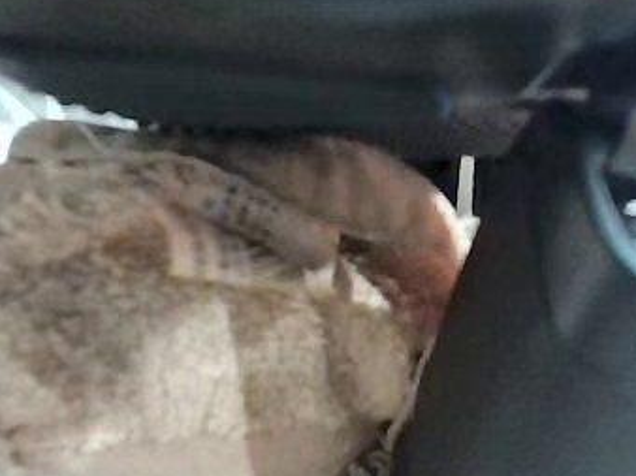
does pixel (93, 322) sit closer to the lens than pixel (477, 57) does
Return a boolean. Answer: false
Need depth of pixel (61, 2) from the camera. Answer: ~5.9 cm
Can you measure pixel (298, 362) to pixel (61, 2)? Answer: ~4.7 cm
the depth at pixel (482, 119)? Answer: ~6.8 cm
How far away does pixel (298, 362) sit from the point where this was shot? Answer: ~7.7 cm
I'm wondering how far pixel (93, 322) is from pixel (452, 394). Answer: ~4.9 cm
